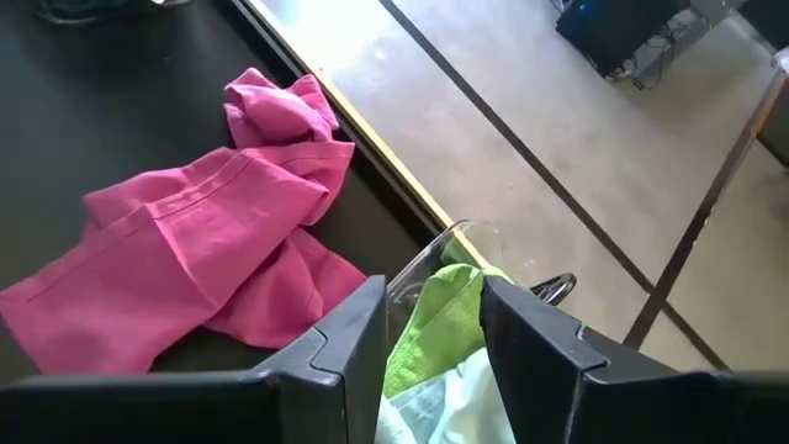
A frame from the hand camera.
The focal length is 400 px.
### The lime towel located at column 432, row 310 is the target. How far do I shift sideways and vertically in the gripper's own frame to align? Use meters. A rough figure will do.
Aligning the claw with the lime towel located at column 432, row 310 in the gripper frame takes 0.02 m right and 0.14 m down.

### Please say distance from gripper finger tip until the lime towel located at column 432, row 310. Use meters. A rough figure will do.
The straight-line distance between the gripper tips and the lime towel located at column 432, row 310 is 0.24 m.

